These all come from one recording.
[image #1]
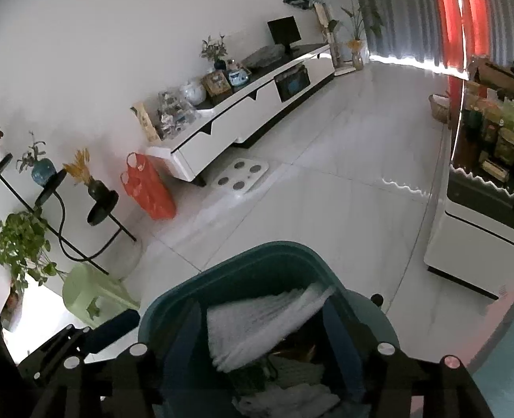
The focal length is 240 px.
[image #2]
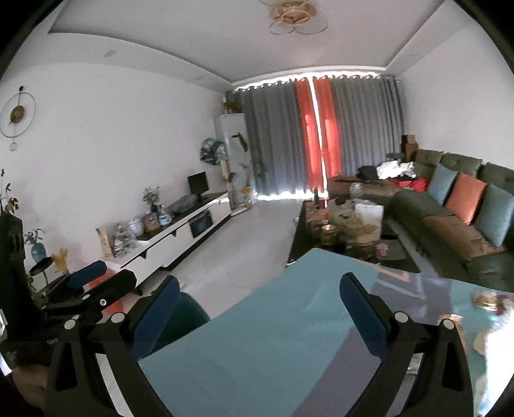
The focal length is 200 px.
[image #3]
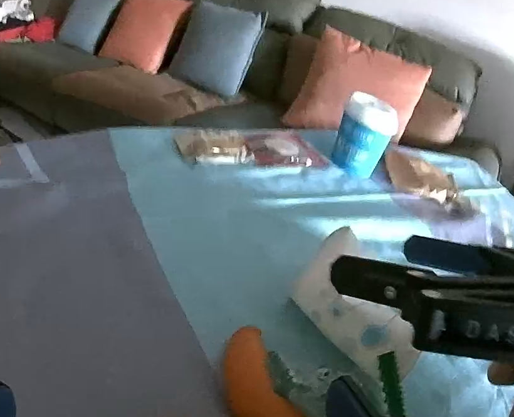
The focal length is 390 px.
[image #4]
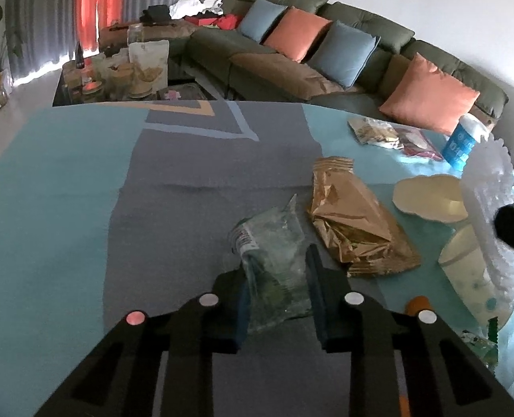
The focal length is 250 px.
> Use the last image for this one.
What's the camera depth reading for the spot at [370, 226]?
about 0.5 feet
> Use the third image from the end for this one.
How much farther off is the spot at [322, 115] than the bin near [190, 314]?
about 8.7 feet
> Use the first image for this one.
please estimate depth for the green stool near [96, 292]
about 3.0 feet
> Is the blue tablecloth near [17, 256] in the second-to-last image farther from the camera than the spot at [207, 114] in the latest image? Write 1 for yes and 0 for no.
0
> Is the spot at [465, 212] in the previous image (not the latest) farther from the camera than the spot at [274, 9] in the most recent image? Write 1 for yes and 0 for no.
0
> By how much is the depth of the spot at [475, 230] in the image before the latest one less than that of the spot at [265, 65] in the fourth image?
2.7 feet
